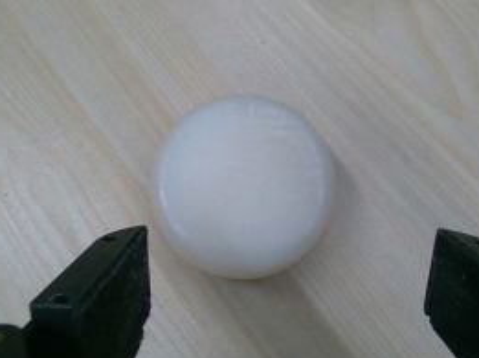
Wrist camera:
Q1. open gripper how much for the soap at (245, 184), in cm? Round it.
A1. Around 6 centimeters, I'd say.

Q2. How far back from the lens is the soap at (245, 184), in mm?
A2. About 136 millimeters from the camera.

